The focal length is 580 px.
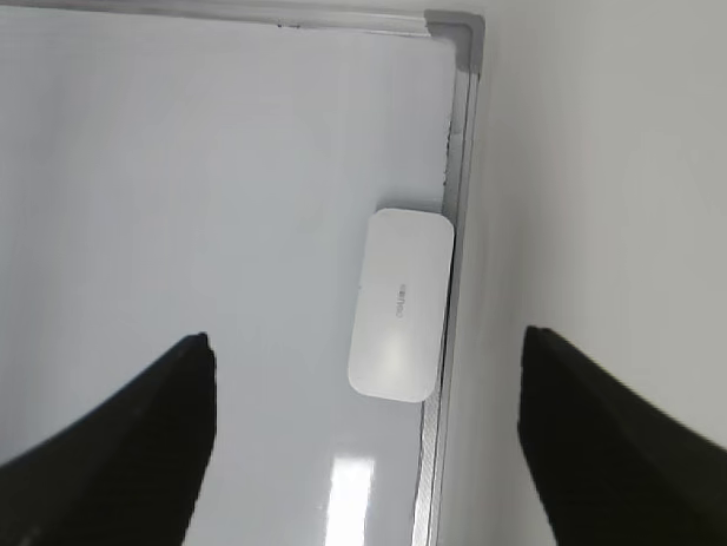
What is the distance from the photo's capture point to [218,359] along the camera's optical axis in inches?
17.52

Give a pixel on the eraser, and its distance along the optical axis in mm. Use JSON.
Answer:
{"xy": [402, 303], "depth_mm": 435}

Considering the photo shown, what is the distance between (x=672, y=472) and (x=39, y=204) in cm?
51.0

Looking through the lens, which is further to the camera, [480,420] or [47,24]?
[47,24]

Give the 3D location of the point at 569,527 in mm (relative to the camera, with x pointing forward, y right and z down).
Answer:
(99, 35, 43)

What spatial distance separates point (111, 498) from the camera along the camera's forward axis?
7.5 cm

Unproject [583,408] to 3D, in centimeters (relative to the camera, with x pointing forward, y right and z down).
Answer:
(9.1, 3.4, 2.1)

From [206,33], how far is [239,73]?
0.047 m

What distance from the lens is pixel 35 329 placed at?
1.516 feet

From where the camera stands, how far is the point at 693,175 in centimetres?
43.1

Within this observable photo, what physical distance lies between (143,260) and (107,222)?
44 millimetres

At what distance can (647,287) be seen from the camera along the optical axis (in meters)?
0.425

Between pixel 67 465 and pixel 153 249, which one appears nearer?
pixel 67 465

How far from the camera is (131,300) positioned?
458mm

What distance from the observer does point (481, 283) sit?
437mm

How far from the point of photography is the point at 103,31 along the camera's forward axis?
490mm

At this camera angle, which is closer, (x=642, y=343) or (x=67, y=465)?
(x=67, y=465)

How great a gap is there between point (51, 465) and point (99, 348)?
416mm
